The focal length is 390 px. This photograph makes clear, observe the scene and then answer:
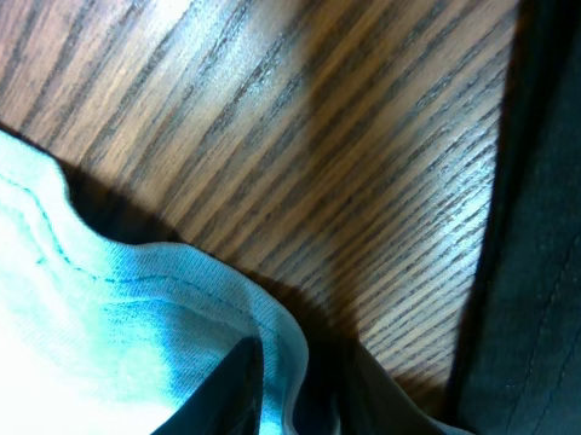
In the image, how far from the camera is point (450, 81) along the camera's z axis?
0.064 m

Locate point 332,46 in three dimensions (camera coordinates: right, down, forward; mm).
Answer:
(7, -28, 63)

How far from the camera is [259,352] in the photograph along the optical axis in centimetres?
9.2

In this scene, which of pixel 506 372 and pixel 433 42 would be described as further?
pixel 506 372

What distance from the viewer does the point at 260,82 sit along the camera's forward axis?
67 millimetres

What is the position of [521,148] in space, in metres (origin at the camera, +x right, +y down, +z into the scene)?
(0.041, -0.012, 0.068)

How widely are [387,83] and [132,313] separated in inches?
2.85

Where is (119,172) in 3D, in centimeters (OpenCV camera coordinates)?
(-3.4, -0.9, 7.8)

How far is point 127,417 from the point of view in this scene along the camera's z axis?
4.32 inches

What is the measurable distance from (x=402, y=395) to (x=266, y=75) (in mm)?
58

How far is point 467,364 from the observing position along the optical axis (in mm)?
95

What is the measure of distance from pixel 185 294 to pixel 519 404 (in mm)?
87

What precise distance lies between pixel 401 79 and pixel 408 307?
5.0cm

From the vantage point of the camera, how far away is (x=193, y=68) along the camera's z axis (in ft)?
0.220

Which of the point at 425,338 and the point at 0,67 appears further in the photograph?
the point at 425,338

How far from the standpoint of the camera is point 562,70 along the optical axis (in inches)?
2.40

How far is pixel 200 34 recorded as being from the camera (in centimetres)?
6.4

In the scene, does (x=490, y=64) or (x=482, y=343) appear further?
(x=482, y=343)

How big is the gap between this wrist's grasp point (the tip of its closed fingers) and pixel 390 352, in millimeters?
23

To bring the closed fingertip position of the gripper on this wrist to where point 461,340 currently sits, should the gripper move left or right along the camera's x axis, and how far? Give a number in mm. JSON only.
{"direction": "right", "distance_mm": 39}

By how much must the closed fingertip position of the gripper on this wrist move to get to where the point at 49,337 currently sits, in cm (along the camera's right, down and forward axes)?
(-6.1, -0.5, 0.2)

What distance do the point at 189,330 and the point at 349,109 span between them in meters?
0.061

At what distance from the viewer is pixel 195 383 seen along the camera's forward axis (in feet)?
0.324

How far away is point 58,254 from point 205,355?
4.0 cm
